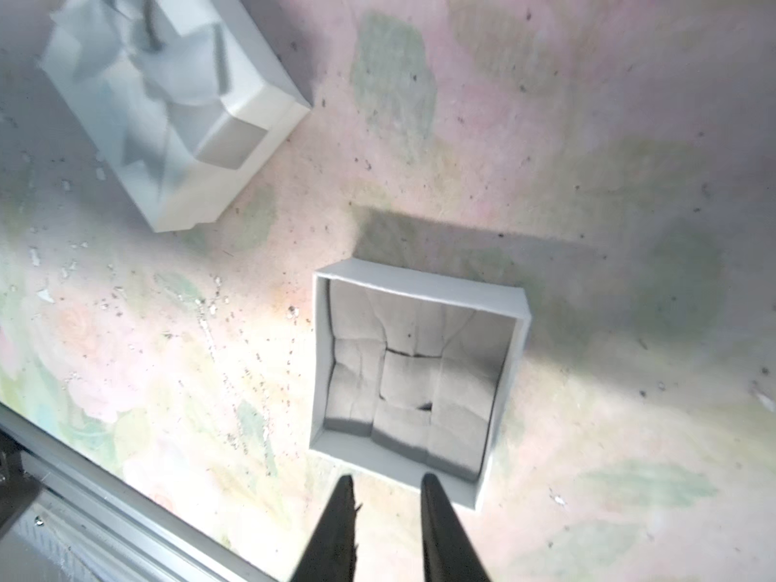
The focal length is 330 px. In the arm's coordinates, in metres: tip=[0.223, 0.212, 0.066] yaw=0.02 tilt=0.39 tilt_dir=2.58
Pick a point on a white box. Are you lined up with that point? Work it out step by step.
White box: at (186, 112)
Where the gripper would land: (412, 415)
Error right in the picture ≈ -0.073 m
Error up in the picture ≈ 0.101 m
Picture right, in the arm's axes = (cos(yaw), sin(yaw)) = (cos(0.02), sin(0.02)) = (1.000, 0.020)
Picture up, in the arm's axes = (-sin(yaw), cos(yaw)) = (-0.020, 1.000)
Move = error right × picture right + error up × picture up = -0.073 × (1.000, 0.020) + 0.101 × (-0.020, 1.000) = (-0.075, 0.100) m
Goal = tip + move = (0.223, 0.212) + (-0.075, 0.100) = (0.148, 0.312) m
Length of the move = √((-0.075)² + 0.100²) = 0.125 m
Lined up (within 0.02 m)? 0.125 ≥ 0.02, so no
